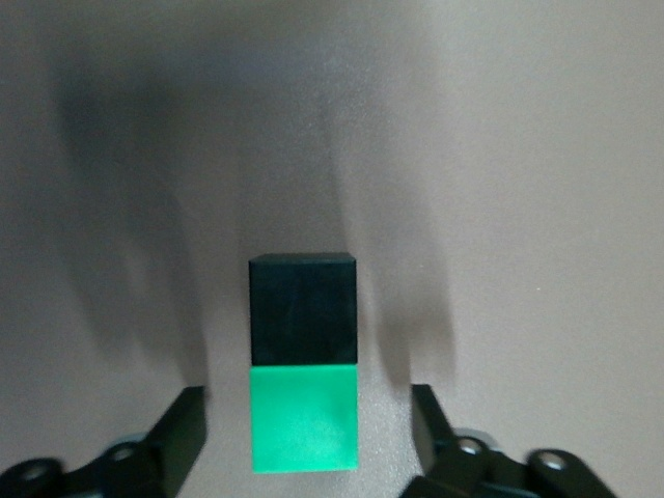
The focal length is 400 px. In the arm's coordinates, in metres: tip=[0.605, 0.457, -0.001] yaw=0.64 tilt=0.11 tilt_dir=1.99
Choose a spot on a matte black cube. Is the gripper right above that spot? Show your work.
Matte black cube: pixel (303, 296)
Going straight down, the gripper lands at: (308, 396)
Offset right in the image: about 0.000 m
Offset up in the image: about 0.046 m
Image right, in the arm's axes = (cos(yaw), sin(yaw)) = (cos(0.64), sin(0.64)) = (0.802, 0.597)
Image up, in the arm's axes = (-sin(yaw), cos(yaw)) = (-0.597, 0.802)
Move = offset right * image right + offset up * image up = 0.000 * (0.802, 0.597) + 0.046 * (-0.597, 0.802) = (-0.027, 0.037) m
Goal = tip + move = (0.605, 0.457) + (-0.027, 0.037) = (0.578, 0.494) m
Length of the move = sqrt((-0.027)^2 + 0.037^2) = 0.046 m
Lined up (within 0.02 m)? 0.046 >= 0.02, so no
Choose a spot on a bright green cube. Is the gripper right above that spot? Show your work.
Bright green cube: pixel (303, 405)
Going straight down, the gripper lands at: (308, 396)
Offset right in the image: about 0.000 m
Offset up in the image: about 0.012 m (measured parallel to the ground, though from here the point appears below the landing spot)
Image right, in the arm's axes = (cos(yaw), sin(yaw)) = (cos(0.64), sin(0.64)) = (0.802, 0.597)
Image up, in the arm's axes = (-sin(yaw), cos(yaw)) = (-0.597, 0.802)
Move = offset right * image right + offset up * image up = 0.000 * (0.802, 0.597) + 0.012 * (-0.597, 0.802) = (-0.007, 0.010) m
Goal = tip + move = (0.605, 0.457) + (-0.007, 0.010) = (0.598, 0.467) m
Length of the move = sqrt((-0.007)^2 + 0.010^2) = 0.012 m
Lined up (within 0.02 m)? 0.012 < 0.02, so yes
